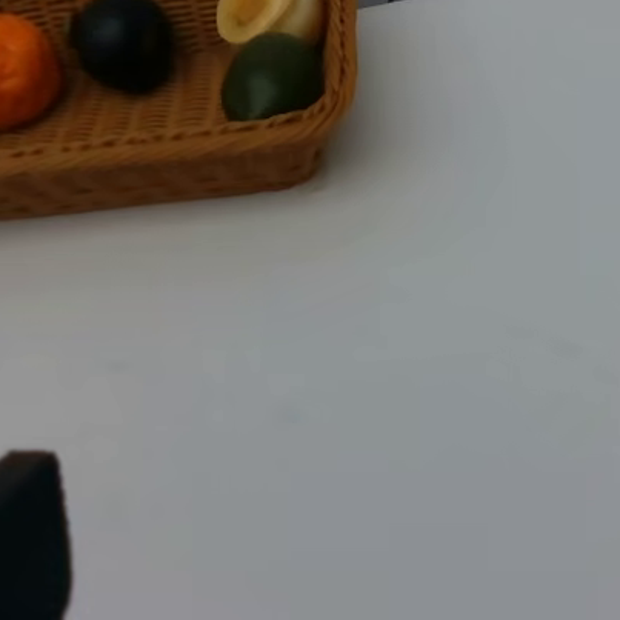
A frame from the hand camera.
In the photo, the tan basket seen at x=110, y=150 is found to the left of the gripper.
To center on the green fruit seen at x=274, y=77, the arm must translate left.
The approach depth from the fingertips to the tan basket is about 37.9 centimetres.
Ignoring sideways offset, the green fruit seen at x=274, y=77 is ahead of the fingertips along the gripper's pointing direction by 42.0 centimetres.
